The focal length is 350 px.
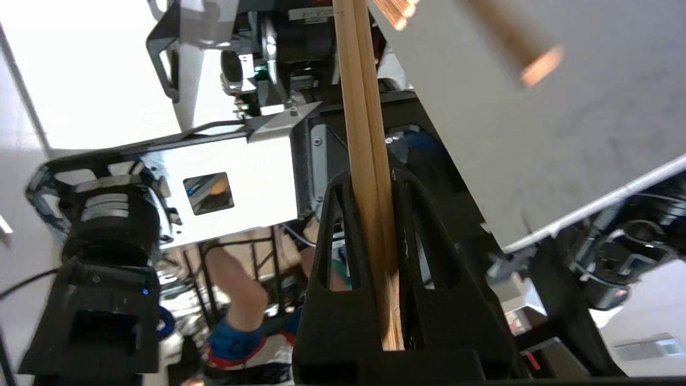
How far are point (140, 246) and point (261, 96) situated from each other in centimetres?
65.3

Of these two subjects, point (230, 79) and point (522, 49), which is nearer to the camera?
point (522, 49)

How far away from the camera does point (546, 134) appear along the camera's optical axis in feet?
0.548

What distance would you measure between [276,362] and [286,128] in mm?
1370

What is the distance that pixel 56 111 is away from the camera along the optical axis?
925 millimetres

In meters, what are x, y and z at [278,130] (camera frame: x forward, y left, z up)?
(0.419, 0.077, 0.082)

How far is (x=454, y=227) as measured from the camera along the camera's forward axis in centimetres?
28.9

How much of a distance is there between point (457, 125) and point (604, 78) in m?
0.080

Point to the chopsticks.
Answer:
(364, 108)

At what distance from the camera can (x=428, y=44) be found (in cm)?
22.8

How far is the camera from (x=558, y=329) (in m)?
0.288

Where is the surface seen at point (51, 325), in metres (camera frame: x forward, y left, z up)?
(0.272, 0.230, -0.101)

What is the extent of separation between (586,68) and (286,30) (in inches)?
24.16

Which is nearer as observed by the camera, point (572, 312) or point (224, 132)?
point (572, 312)

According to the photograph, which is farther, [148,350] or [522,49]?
[148,350]

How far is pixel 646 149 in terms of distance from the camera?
5.24 inches

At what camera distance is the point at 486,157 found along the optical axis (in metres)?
0.197

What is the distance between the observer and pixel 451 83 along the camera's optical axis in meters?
0.215
